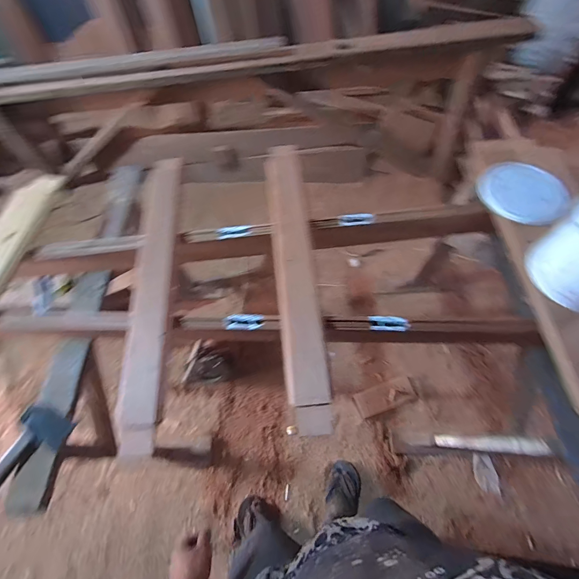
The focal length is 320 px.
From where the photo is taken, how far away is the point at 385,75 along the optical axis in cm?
157.8

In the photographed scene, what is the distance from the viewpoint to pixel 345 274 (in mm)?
1712

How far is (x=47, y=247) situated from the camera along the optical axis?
770 millimetres

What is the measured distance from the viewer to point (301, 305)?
63.4cm

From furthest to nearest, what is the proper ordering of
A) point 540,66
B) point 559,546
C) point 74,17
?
point 540,66 → point 74,17 → point 559,546

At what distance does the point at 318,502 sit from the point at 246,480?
0.287m

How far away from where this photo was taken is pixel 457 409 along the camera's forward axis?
129.6 centimetres

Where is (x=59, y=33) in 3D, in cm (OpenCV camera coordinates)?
(-113.7, -126.6, 158.1)

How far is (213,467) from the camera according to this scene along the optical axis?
128.6 centimetres

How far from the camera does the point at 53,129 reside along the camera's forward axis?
1.865 metres

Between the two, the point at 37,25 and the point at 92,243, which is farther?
the point at 37,25

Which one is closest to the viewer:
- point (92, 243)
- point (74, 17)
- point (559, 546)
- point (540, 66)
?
point (92, 243)

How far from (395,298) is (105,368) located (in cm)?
126.8

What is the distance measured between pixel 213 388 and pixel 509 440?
3.656 ft

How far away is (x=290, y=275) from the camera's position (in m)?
0.671

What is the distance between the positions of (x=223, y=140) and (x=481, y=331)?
5.014 ft

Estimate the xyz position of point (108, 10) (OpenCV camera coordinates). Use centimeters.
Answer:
(-86.4, -132.9, 152.6)

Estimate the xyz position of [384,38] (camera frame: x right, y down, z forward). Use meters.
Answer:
(0.395, -1.046, 1.332)

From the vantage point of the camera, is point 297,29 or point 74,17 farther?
point 297,29

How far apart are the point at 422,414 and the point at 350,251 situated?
2.724ft

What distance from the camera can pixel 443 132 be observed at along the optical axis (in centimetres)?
158.4

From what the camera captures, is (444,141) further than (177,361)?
Yes

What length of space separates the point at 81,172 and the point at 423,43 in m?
1.801
